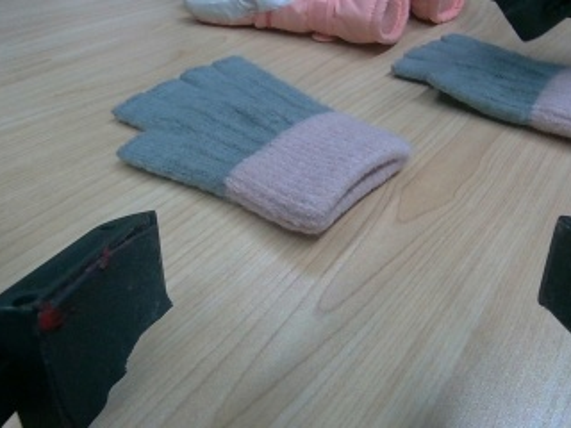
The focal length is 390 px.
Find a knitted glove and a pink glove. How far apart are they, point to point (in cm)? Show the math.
Knitted glove: pixel (550, 97), depth ≈ 23.7 cm
Pink glove: pixel (364, 22), depth ≈ 28.6 cm
Gap across the image ≈ 12.9 cm
Depth gap = 28.6 - 23.7 = 4.9 cm
Straight-line distance = √(gap across the image² + depth gap²) = √(12.9² + 4.9²) = 13.8 cm
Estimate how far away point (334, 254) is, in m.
0.16
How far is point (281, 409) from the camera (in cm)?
11.6
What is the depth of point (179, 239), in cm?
16.2
